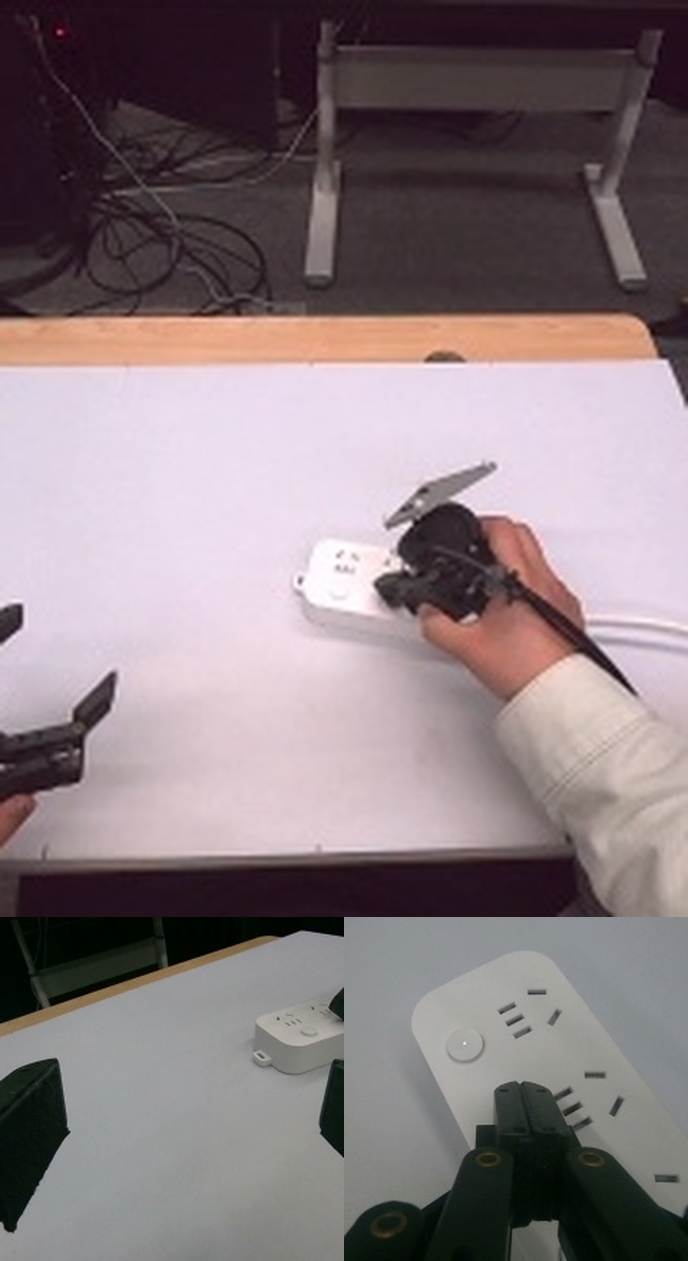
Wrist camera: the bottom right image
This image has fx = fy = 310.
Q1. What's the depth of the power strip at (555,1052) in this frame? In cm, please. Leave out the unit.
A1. 11.6

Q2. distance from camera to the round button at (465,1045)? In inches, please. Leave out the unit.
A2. 4.7

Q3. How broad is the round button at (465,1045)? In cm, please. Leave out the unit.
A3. 1.4

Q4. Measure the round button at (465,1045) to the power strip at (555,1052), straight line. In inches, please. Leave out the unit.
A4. 1.3

